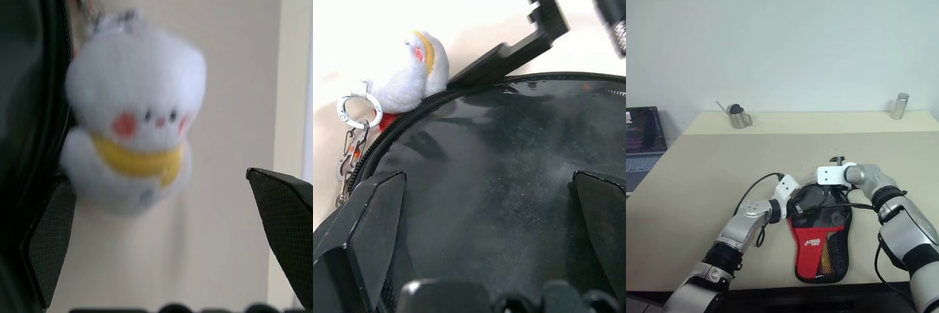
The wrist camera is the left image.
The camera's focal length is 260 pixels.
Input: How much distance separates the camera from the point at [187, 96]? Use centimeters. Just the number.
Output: 8.9
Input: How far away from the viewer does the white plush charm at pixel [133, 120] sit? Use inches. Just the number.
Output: 3.3
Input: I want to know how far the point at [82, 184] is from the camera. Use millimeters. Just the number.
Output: 89
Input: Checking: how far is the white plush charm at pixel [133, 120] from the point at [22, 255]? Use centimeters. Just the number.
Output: 4.9
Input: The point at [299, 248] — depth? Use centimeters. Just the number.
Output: 7.5
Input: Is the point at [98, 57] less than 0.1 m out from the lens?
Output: yes
